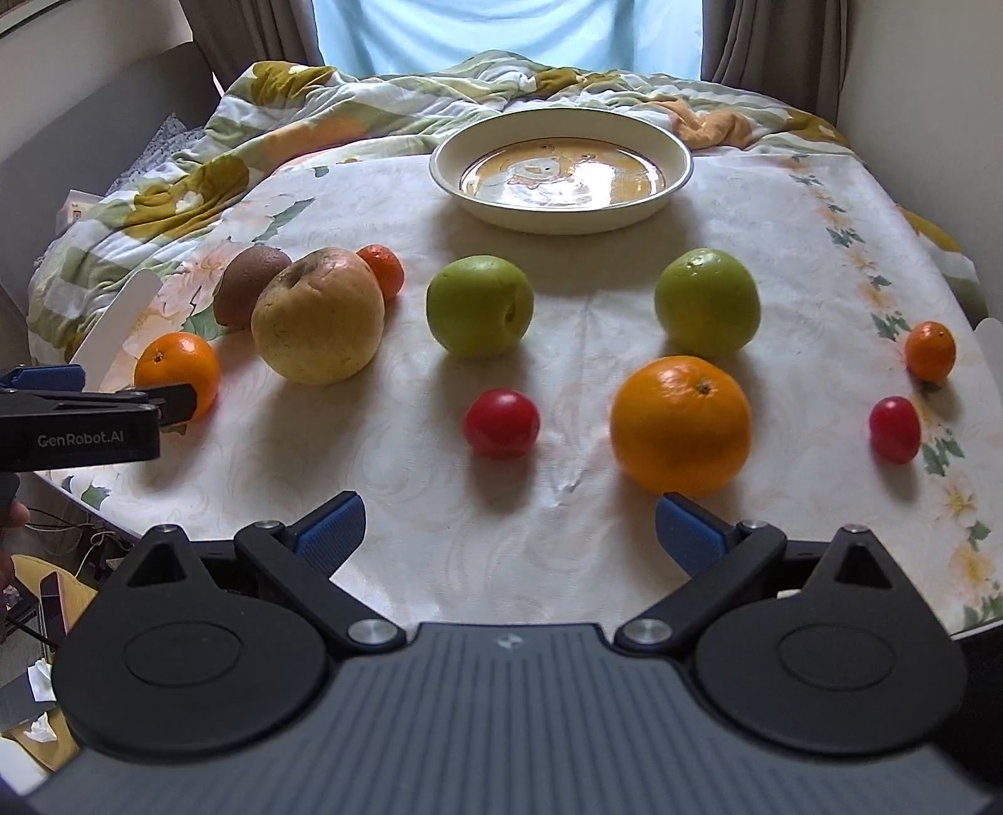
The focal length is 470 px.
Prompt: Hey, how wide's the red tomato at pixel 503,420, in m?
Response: Around 0.03 metres, I'd say.

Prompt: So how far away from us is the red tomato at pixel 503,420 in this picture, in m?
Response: I'd estimate 0.19 metres.

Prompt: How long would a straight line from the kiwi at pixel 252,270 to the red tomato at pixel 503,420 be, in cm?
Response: Just about 19 centimetres.

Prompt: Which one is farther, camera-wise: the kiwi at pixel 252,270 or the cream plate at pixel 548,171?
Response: The cream plate is the farther one.

